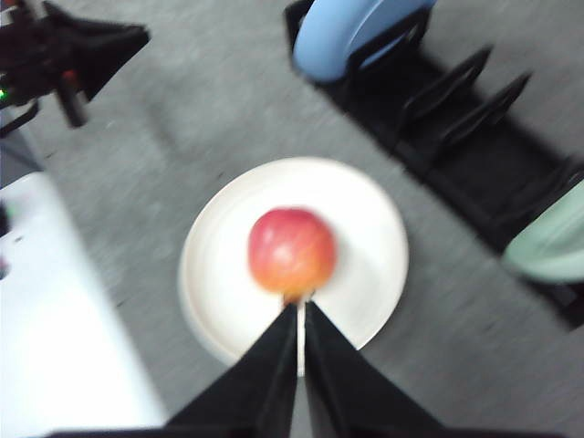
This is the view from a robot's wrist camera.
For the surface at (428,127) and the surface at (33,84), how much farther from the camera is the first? 107 millimeters farther.
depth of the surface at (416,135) It's about 432 millimeters away.
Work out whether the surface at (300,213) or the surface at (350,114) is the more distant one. That would be the surface at (350,114).
